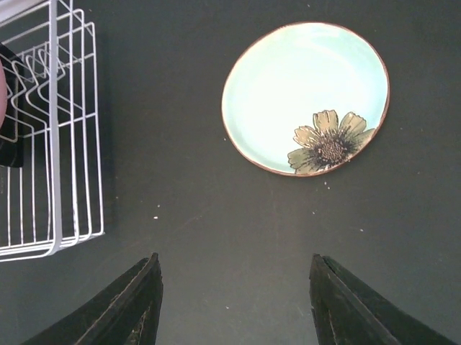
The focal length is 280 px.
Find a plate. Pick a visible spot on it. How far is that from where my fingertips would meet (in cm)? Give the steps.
Where the fingertips would meet: at (235, 271), depth ~ 9.6 cm
Plate: at (306, 91), depth ~ 36.2 cm
Ahead = object depth - fingertip depth = 36.2 - 9.6 = 26.6 cm
Right of the fingertips ~ 9.9 cm
Down from the fingertips ~ -13.9 cm
Distance = sqrt(ahead**2 + right**2 + down**2) = sqrt(26.6**2 + 9.9**2 + (-13.9)**2) = 31.6 cm
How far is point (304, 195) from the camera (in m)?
0.352
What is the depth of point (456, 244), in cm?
29.3
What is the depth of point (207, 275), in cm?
38.1
